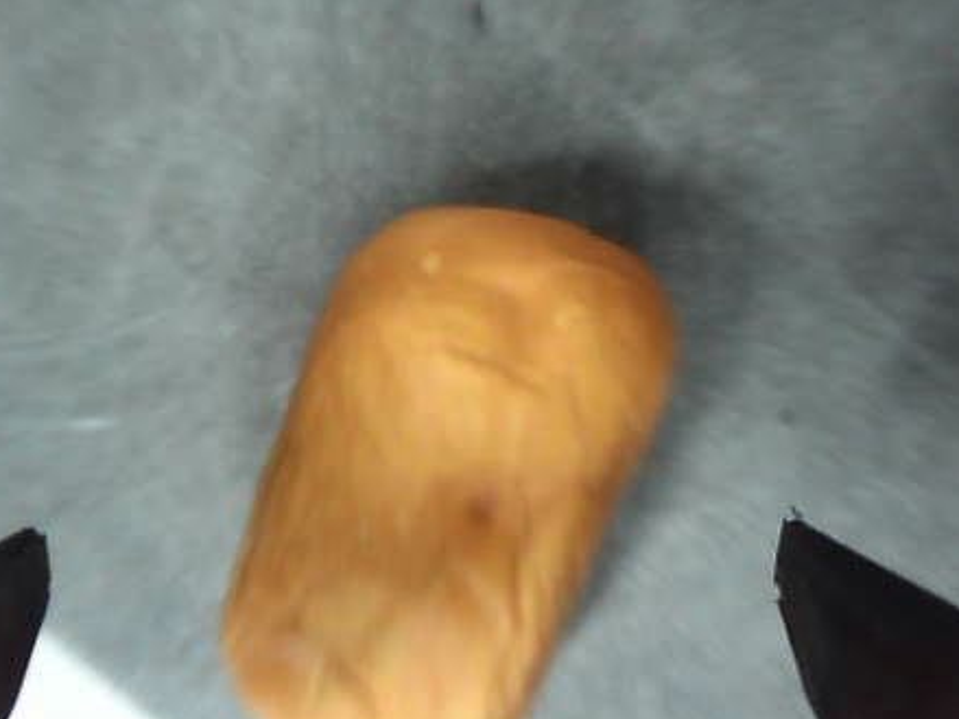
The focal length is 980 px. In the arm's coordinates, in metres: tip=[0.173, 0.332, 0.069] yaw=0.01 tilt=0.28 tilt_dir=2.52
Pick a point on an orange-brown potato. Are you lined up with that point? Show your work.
Orange-brown potato: pixel (448, 490)
Going straight down, the gripper lands at: (418, 559)
Error right in the image ≈ 0.004 m
Error up in the image ≈ 0.012 m
Image right, in the arm's axes = (cos(yaw), sin(yaw)) = (cos(0.01), sin(0.01)) = (1.000, 0.010)
Image up, in the arm's axes = (-sin(yaw), cos(yaw)) = (-0.010, 1.000)
Move = error right × image right + error up × image up = 0.004 × (1.000, 0.010) + 0.012 × (-0.010, 1.000) = (0.004, 0.012) m
New position = tip + move = (0.173, 0.332) + (0.004, 0.012) = (0.177, 0.344) m
Length of the move = √(0.004² + 0.012²) = 0.013 m
Lined up (within 0.02 m)? 0.013 < 0.02, so yes
